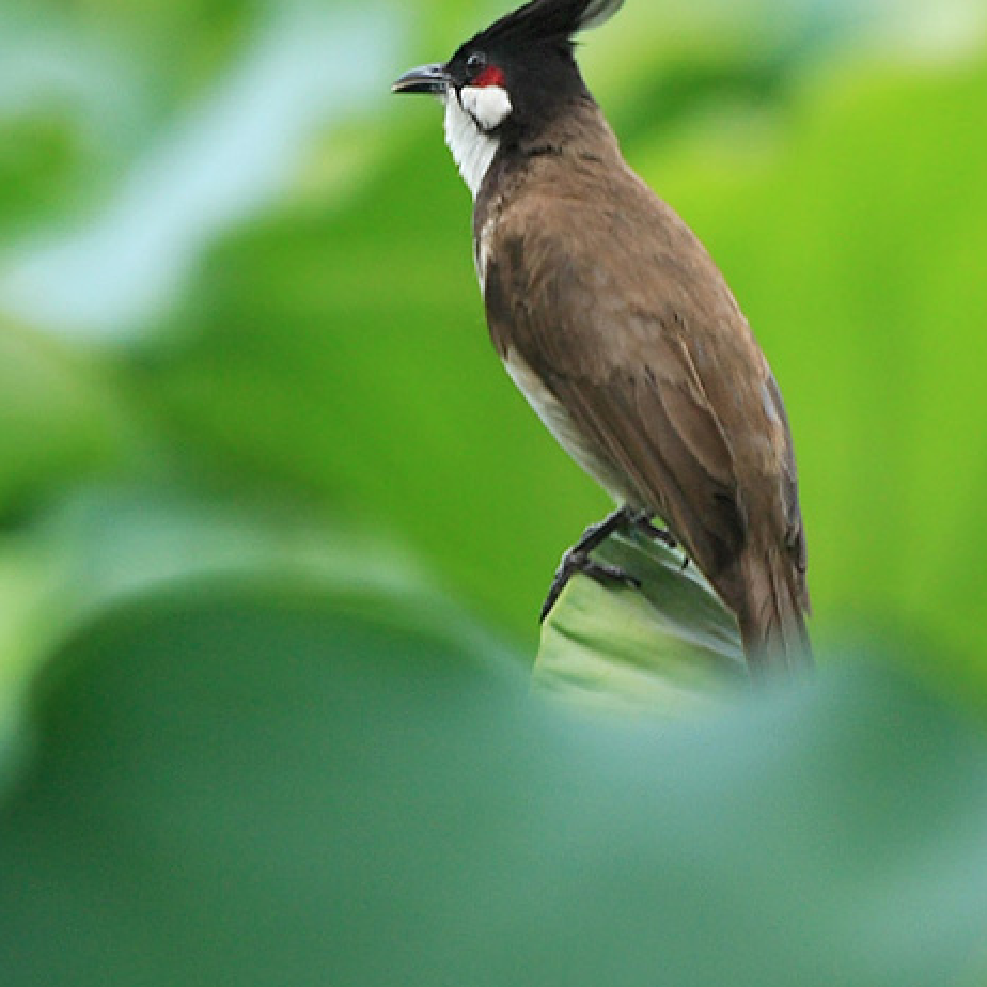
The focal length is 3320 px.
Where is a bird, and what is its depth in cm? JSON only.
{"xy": [622, 321], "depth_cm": 65.1}
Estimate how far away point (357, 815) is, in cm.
53.6
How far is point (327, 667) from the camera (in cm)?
54.8
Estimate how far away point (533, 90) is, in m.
0.696
